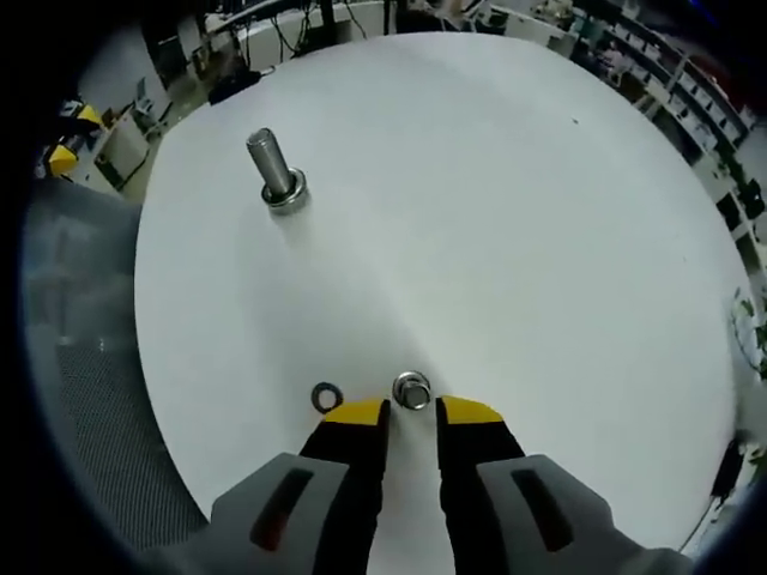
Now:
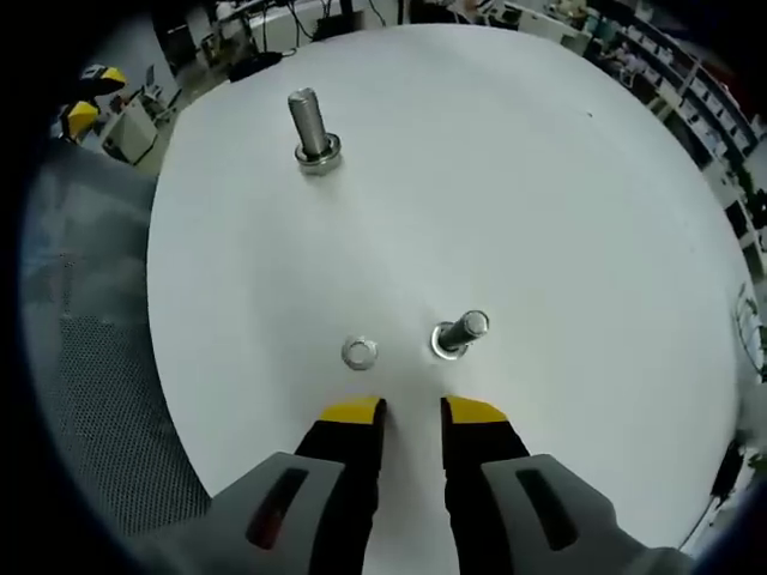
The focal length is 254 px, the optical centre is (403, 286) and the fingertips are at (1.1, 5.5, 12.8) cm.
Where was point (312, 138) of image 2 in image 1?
[275, 178]
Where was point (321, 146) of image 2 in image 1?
[286, 184]
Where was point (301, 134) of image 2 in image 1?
[264, 175]
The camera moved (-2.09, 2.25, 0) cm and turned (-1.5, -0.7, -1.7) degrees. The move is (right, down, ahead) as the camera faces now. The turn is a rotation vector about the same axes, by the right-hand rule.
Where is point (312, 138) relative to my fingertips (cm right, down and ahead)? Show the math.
Match in image 1: (275, 178)
Lens distortion: too large to triangulate
Estimated depth ≈ 14.9 cm
Right of the camera ≈ -6.5 cm
Down from the camera ≈ -10.5 cm
From the fingertips = (right, down, depth) − fingertips = (-6.5, -10.5, 14.9) − (1.1, 5.5, 12.8) = (-7.6, -16.0, 2.1) cm
Between the fingers? no
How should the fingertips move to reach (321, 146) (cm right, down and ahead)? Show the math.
Match in image 1: (286, 184)
Lens distortion: too large to triangulate
Estimated depth ≈ 15.9 cm
Right of the camera ≈ -6.0 cm
Down from the camera ≈ -10.3 cm
From the fingertips = (right, down, depth) − fingertips = (-6.0, -10.3, 15.9) − (1.1, 5.5, 12.8) = (-7.1, -15.8, 3.1) cm
Between the fingers? no
